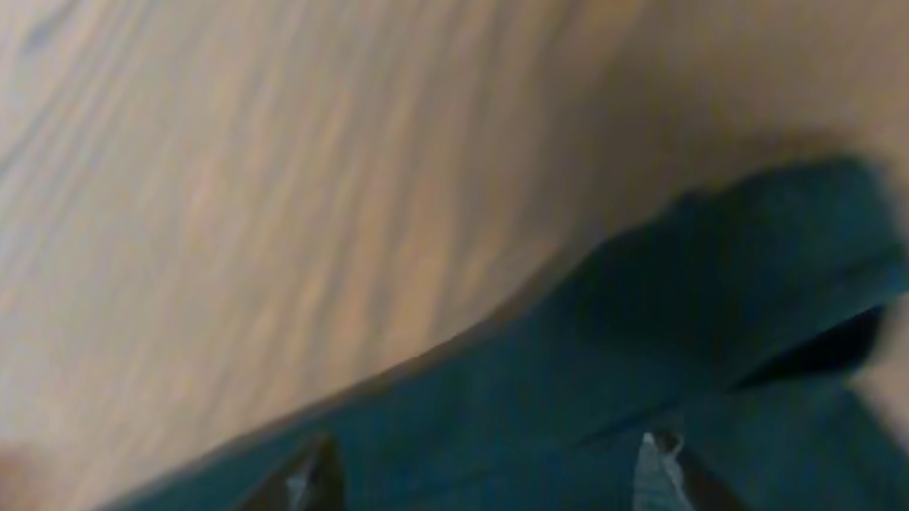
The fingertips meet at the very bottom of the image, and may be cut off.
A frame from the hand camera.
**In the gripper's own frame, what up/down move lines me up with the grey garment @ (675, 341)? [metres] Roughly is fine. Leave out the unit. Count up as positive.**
-0.04

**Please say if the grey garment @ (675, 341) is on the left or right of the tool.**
right

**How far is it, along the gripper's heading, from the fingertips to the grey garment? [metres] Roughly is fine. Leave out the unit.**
0.09

